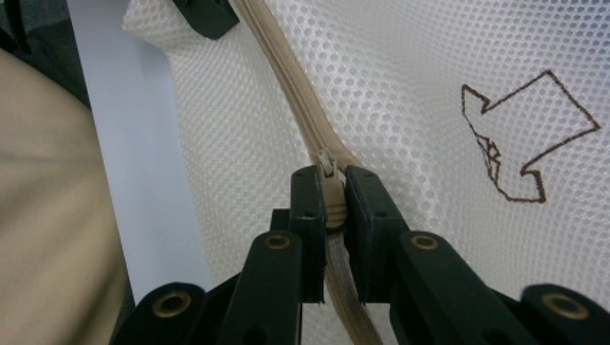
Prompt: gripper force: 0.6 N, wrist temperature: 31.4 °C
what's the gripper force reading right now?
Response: 0.6 N

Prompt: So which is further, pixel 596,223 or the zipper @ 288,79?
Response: Pixel 596,223 is more distant.

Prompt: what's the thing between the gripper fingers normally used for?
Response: opening and closing a bag

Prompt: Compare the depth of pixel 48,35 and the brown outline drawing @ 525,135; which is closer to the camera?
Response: The brown outline drawing @ 525,135, I think.

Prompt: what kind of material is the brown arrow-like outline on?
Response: white mesh fabric

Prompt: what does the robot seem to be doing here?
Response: it seems to be gripping a zipper pull to open or close it.

